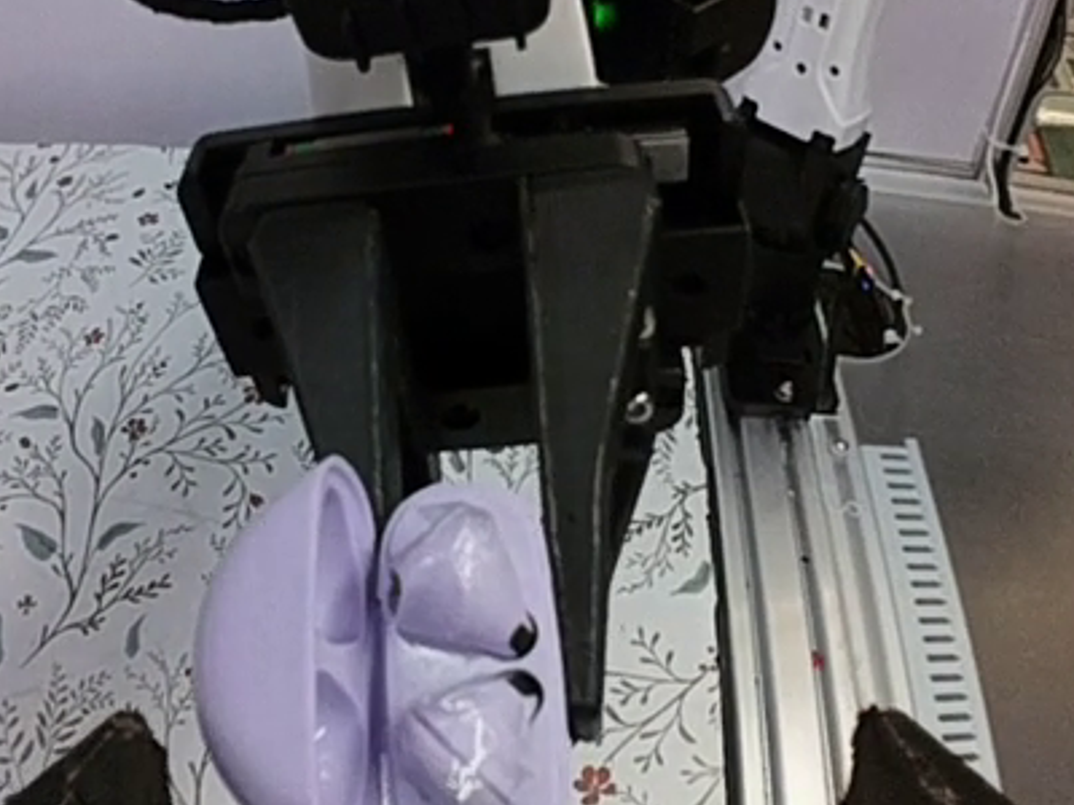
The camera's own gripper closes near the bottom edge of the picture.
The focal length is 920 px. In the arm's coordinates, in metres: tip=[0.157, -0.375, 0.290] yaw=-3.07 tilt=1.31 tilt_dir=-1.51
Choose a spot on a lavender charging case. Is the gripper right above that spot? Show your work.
Lavender charging case: pixel (361, 672)
Spot straight below the gripper: (507, 768)
Error right in the picture ~ -0.016 m
Error up in the picture ~ 0.008 m
Picture right, in the arm's axes = (cos(yaw), sin(yaw)) = (cos(-3.07), sin(-3.07)) = (-0.997, -0.072)
Picture up, in the arm's axes = (-sin(yaw), cos(yaw)) = (0.072, -0.997)
Move = error right * picture right + error up * picture up = -0.016 * (-0.997, -0.072) + 0.008 * (0.072, -0.997) = (0.017, -0.007) m
New position = tip + move = (0.157, -0.375) + (0.017, -0.007) = (0.174, -0.382) m
Distance to move = sqrt(0.017**2 + (-0.007)**2) = 0.018 m
Lined up (within 0.02 m)? 0.018 < 0.02, so yes
